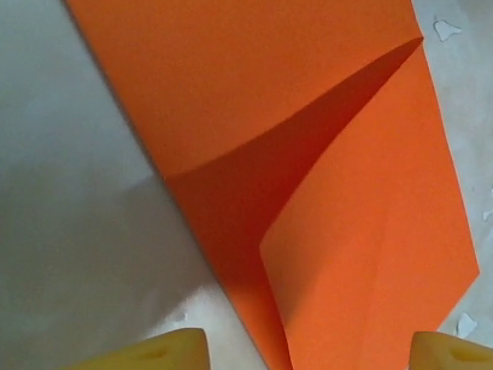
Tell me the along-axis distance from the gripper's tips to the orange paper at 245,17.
4.6 centimetres
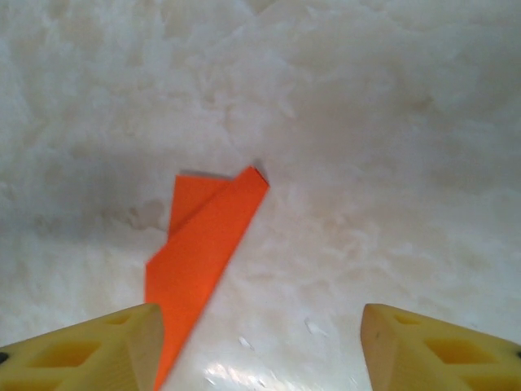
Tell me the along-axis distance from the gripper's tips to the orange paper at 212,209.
13.7 centimetres
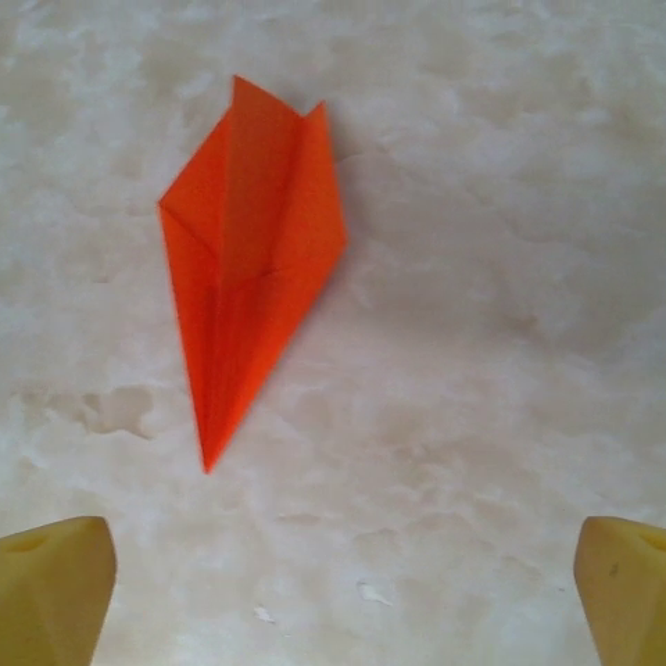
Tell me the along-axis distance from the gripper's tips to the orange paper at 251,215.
21.4 centimetres
